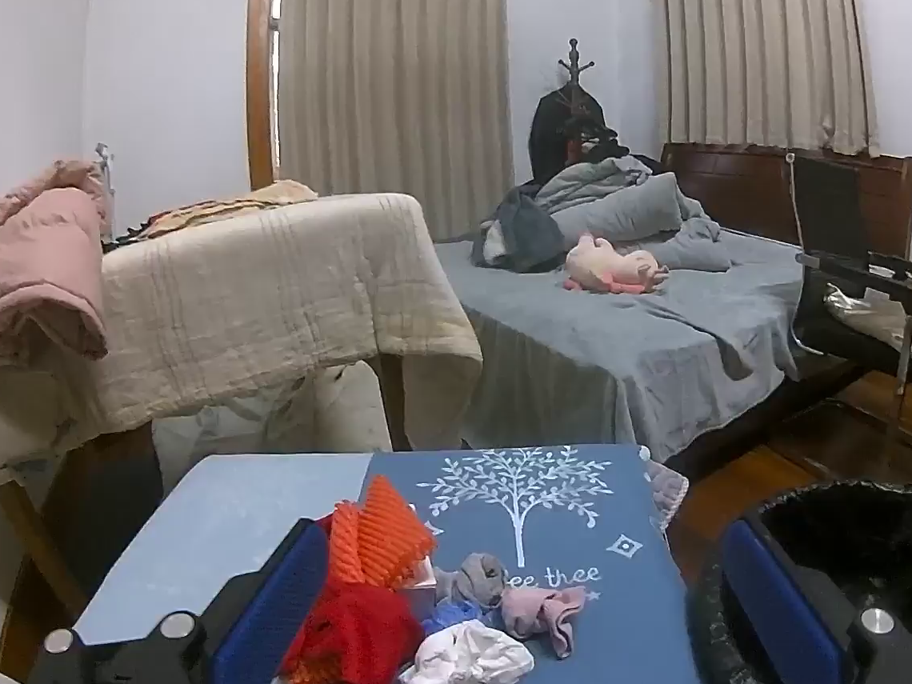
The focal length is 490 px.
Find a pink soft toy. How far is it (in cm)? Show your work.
Pixel: (595, 268)
Endpoints: (565, 259), (666, 271)
Size in pixels = √((666 − 565)² + (271 − 259)²) = 102 px
Real size ≈ 30.2 cm
Depth = focal length × real size / size in pixels = 490 × 30.2 / 102 = 145.1 cm
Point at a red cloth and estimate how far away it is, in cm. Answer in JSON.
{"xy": [359, 633], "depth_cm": 25.2}
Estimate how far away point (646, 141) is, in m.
3.13
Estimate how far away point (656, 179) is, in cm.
167.0
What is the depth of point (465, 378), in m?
0.86
